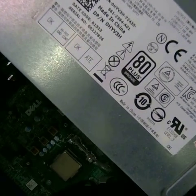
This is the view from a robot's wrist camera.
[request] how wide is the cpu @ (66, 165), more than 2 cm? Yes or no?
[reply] Yes.
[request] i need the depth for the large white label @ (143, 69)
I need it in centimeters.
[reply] 6.3 cm.
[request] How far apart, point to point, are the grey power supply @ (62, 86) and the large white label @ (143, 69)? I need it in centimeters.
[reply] 3.3 cm.
